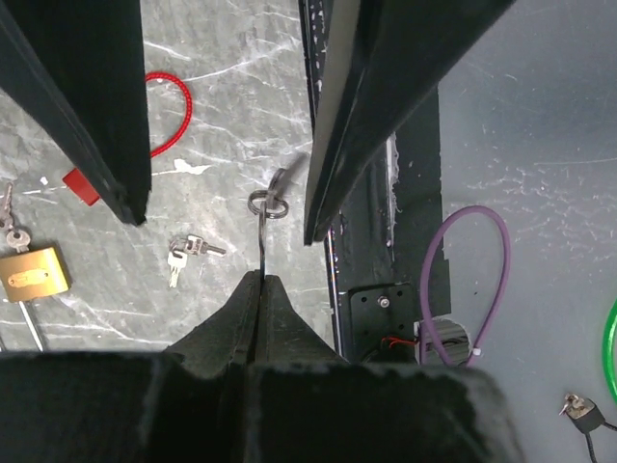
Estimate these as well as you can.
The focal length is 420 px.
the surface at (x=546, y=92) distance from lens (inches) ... 17.2
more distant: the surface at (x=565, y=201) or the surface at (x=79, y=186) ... surface at (x=565, y=201)
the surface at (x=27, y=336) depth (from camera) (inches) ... 15.8
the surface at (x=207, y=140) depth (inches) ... 15.3
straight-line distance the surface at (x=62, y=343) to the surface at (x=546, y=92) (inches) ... 22.0
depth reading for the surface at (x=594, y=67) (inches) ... 17.3
